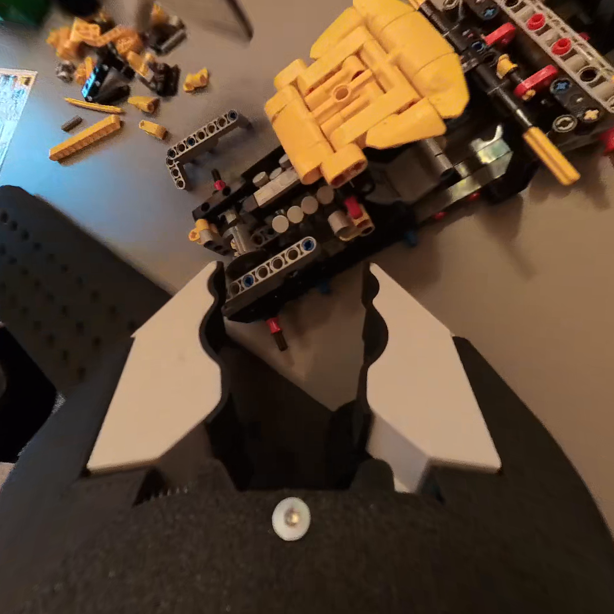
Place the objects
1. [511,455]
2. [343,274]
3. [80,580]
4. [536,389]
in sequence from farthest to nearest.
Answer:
1. [343,274]
2. [536,389]
3. [511,455]
4. [80,580]

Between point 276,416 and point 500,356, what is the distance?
10.6cm

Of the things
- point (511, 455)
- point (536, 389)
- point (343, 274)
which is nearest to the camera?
point (511, 455)

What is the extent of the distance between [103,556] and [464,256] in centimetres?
16.0

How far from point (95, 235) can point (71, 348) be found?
9.6 cm

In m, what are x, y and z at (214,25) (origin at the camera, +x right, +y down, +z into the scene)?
(-0.038, -0.116, 0.127)

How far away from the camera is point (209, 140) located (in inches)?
7.80

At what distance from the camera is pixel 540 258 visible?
142 mm

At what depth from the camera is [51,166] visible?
0.953 ft

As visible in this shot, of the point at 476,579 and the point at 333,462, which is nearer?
the point at 476,579

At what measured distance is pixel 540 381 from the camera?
0.448 feet

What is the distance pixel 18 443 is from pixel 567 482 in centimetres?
46.4

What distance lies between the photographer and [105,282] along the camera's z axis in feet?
0.701

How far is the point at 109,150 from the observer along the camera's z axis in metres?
0.262

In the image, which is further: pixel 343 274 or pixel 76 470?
pixel 343 274

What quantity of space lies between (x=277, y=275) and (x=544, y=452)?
0.107 meters

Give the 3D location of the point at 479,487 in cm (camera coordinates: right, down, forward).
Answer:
(3.1, 3.2, 5.9)

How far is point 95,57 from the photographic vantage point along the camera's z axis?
0.289 meters

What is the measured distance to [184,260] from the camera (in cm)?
21.6

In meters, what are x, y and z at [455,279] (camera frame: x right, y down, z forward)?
(0.070, -0.014, 0.153)

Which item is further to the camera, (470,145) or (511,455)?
(470,145)

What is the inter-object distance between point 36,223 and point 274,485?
10.73 inches

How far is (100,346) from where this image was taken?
0.206 meters
